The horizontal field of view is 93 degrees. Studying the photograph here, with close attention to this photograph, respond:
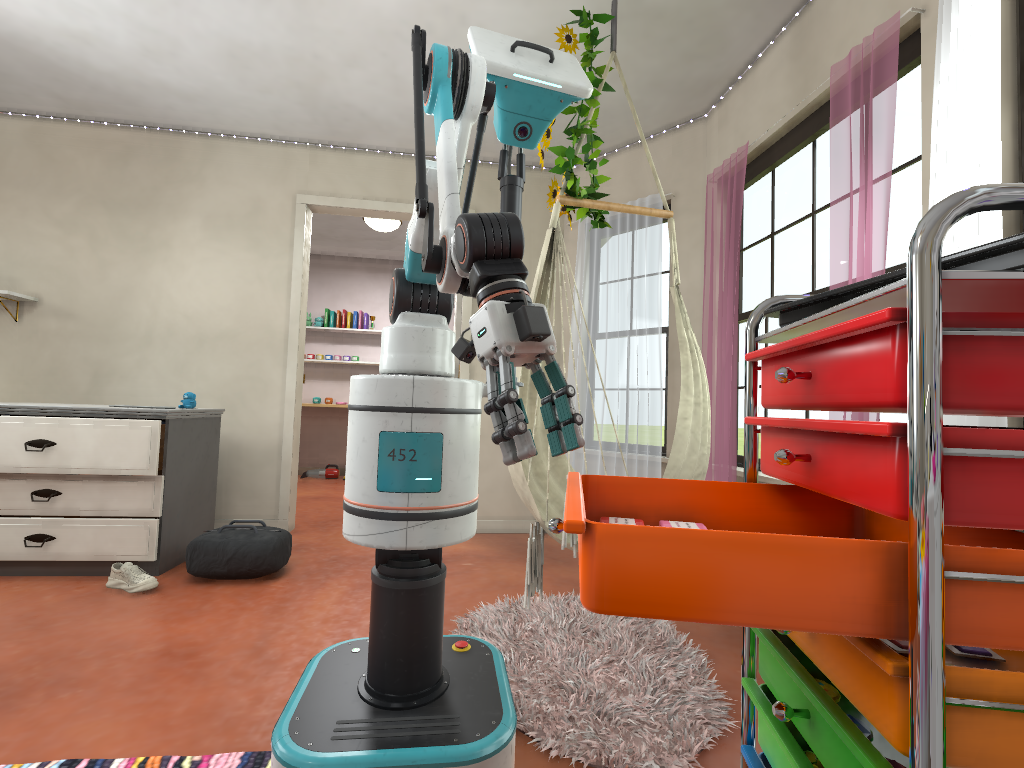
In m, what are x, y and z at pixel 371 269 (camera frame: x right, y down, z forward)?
(-1.585, -1.292, 5.448)

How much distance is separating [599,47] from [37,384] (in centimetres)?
353.3

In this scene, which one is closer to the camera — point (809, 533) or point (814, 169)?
point (809, 533)

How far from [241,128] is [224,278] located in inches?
35.80

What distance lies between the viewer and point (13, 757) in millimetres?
1069

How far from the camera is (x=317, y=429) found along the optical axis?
5.294m

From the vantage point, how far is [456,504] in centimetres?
98.2

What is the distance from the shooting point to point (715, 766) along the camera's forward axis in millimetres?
1115

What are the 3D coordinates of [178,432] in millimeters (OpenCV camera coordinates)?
(-1572, 229, 2276)

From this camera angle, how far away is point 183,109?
2.748 metres

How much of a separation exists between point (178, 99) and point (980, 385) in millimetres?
3537

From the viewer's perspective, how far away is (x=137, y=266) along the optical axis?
2886 mm

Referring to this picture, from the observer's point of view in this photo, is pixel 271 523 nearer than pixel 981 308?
No

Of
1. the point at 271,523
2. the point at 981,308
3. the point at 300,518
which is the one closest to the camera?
the point at 981,308

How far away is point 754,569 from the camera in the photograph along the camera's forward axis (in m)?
0.342

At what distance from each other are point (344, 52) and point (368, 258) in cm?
330.3

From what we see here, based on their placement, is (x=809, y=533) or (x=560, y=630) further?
(x=560, y=630)

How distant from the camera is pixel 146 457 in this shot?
2116 mm

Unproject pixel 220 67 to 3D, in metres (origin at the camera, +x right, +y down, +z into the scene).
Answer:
(-1.441, -1.565, 2.388)

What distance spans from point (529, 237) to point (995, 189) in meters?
3.042

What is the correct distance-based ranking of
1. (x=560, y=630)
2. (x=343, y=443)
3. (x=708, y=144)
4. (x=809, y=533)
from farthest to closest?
1. (x=343, y=443)
2. (x=708, y=144)
3. (x=560, y=630)
4. (x=809, y=533)

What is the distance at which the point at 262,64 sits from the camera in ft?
7.730

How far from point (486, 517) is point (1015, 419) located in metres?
2.523
